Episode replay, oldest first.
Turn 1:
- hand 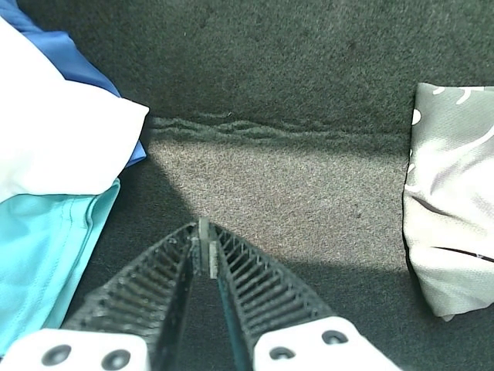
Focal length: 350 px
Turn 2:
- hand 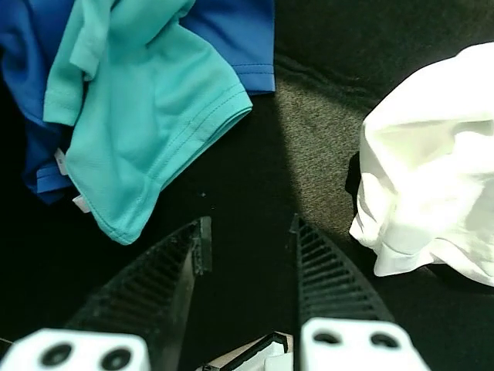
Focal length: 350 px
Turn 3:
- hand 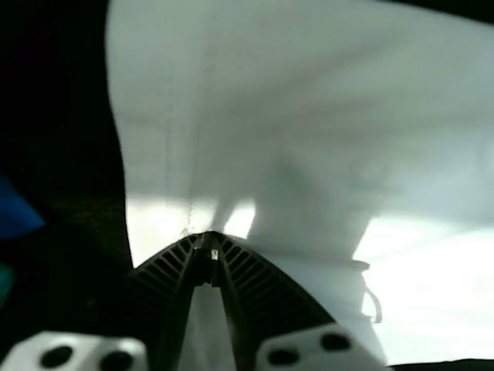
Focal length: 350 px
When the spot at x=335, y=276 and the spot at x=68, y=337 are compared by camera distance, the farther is the spot at x=335, y=276.
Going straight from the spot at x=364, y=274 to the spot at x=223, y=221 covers 2 in.
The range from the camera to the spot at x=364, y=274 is 5 in.
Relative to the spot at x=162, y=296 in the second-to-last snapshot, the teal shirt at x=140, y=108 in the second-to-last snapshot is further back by 5 in.
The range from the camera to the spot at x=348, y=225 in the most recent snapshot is 5 in.
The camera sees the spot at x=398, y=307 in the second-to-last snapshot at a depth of 11 in.
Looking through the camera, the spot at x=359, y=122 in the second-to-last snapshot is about 10 in away.
